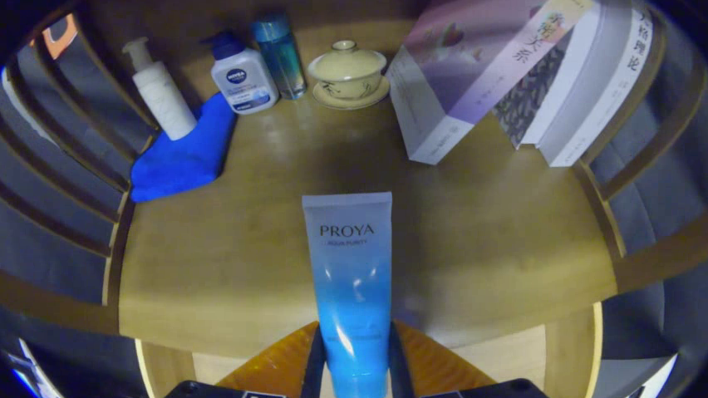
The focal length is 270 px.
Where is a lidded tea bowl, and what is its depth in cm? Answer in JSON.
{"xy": [347, 73], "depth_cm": 22.9}
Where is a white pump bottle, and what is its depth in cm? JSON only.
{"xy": [159, 92], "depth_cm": 21.5}
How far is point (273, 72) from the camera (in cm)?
26.1
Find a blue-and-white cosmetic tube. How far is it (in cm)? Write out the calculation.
Location: (350, 283)
Opposite edges: (316, 300), (390, 297)
Apparent size = √((390 − 316)² + (300 − 297)²) = 74 px
Actual size ≈ 3.3 cm
Depth = focal length × actual size / apparent size = 270 × 3.3 / 74 = 12.0 cm
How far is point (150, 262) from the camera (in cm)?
22.2
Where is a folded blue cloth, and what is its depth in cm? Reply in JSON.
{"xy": [187, 154], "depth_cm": 25.3}
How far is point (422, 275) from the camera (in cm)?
19.9
